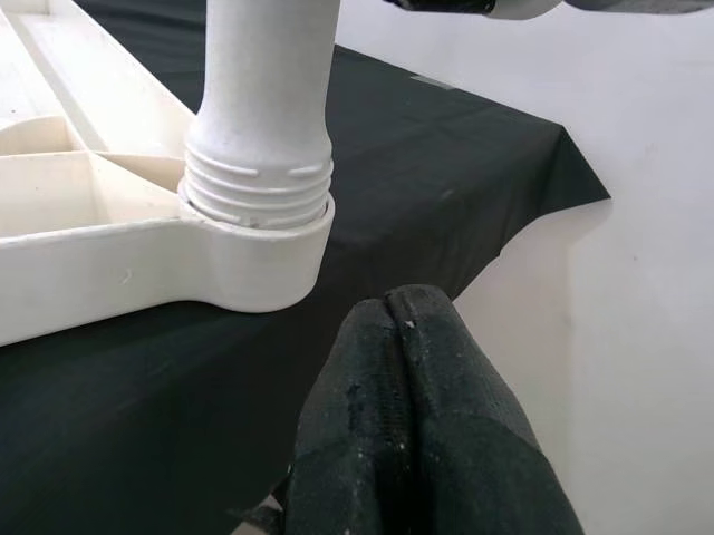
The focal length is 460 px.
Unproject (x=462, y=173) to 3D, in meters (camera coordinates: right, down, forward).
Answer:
(0.082, -0.078, 0.376)

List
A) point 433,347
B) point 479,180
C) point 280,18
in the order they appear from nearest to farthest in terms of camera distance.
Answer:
point 433,347 → point 280,18 → point 479,180

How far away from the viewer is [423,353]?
2.70 inches

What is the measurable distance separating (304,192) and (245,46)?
5.4cm

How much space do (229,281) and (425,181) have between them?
0.685 feet

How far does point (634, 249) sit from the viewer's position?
20.82 inches

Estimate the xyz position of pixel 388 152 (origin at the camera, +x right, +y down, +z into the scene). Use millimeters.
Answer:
(21, -96, 379)

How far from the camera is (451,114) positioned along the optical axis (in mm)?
499

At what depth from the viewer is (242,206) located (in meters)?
0.166

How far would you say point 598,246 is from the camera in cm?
55.2

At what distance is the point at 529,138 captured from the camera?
1.575ft

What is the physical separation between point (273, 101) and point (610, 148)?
47.6cm

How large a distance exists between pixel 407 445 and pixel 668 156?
542 millimetres

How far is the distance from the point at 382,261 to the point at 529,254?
400 millimetres

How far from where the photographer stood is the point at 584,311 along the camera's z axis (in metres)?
0.593

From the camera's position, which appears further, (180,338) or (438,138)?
(438,138)

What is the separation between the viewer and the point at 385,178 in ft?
1.097

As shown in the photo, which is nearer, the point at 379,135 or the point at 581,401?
the point at 379,135

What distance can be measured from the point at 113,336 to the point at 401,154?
0.280 metres

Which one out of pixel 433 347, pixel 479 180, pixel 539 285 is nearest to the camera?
pixel 433 347

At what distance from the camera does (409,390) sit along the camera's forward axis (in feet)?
0.221

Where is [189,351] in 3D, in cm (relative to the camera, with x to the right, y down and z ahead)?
(-6.3, 3.1, 16.2)

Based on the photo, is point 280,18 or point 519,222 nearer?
point 280,18
